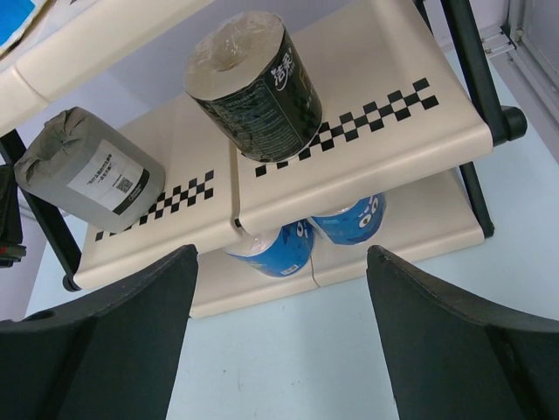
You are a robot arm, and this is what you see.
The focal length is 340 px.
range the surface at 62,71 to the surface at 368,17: 0.33 m
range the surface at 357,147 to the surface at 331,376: 0.31 m
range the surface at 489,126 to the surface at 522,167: 0.25 m
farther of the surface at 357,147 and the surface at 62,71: the surface at 357,147
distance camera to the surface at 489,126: 0.27 m
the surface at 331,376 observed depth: 0.45 m
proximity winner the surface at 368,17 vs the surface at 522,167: the surface at 368,17
